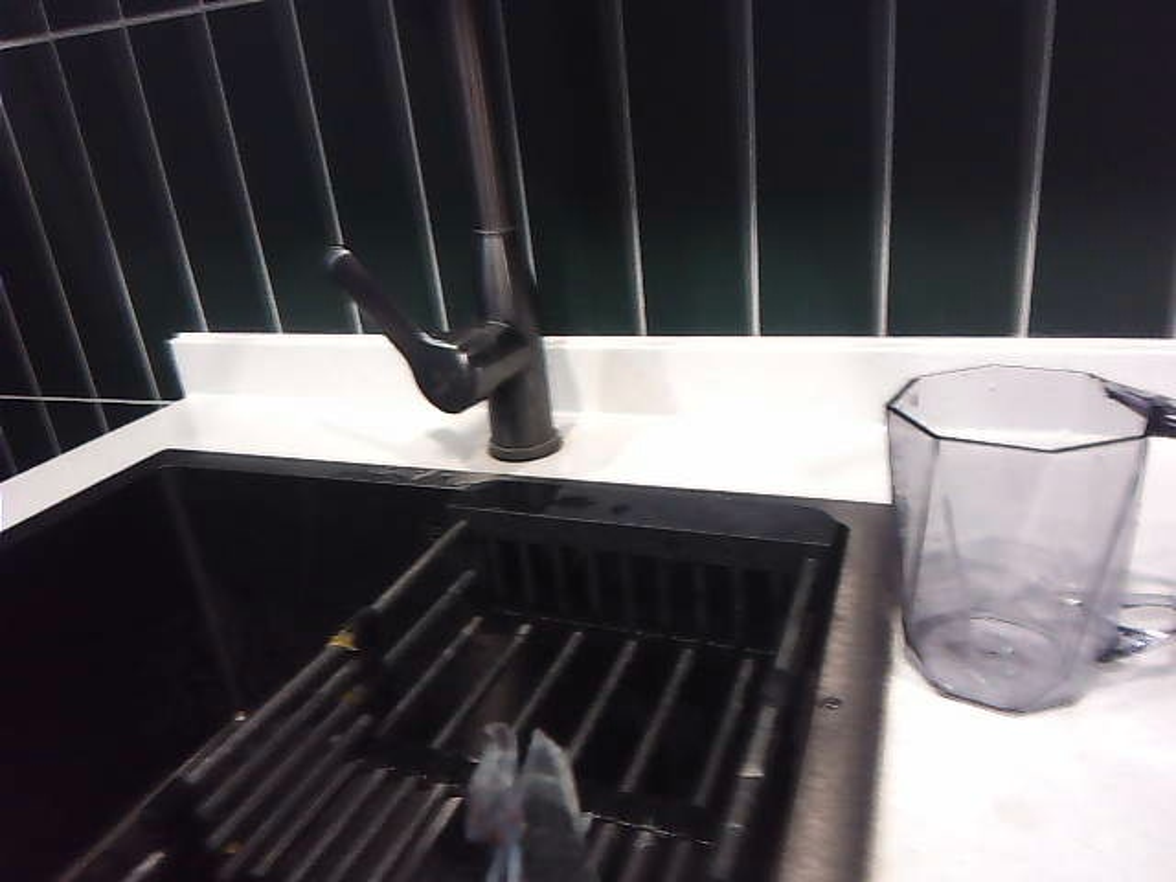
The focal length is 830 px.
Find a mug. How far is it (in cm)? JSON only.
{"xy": [1018, 533], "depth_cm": 25.1}
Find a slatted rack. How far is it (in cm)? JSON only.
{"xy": [625, 662], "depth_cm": 43.7}
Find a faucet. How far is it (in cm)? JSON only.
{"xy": [495, 348], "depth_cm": 48.2}
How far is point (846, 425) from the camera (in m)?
0.531
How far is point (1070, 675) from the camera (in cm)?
27.1
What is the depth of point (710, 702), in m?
0.406
